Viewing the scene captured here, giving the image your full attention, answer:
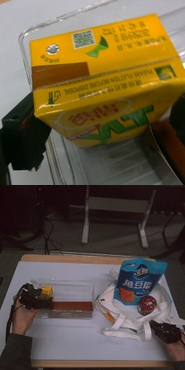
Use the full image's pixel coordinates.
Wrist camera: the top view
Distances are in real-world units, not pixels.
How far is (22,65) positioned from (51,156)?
126mm

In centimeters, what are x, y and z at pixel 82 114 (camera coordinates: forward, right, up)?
(7.2, -0.4, -0.9)

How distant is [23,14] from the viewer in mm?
268

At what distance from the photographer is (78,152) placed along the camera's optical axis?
167 mm

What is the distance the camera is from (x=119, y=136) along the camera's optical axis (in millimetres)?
138

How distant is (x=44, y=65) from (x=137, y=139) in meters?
0.126

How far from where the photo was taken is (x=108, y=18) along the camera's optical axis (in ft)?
0.786

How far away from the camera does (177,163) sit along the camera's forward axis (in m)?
0.098

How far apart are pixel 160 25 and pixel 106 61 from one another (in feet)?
0.099

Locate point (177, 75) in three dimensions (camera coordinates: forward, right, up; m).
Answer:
(0.064, 0.033, 0.007)

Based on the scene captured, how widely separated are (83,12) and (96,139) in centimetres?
19.9

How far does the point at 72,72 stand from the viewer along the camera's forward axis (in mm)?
70

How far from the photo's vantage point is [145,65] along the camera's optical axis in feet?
0.222

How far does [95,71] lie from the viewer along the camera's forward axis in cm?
6.9

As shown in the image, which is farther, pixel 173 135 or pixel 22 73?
pixel 22 73

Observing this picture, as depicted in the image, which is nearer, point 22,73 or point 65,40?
point 65,40

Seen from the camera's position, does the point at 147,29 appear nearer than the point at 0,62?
Yes
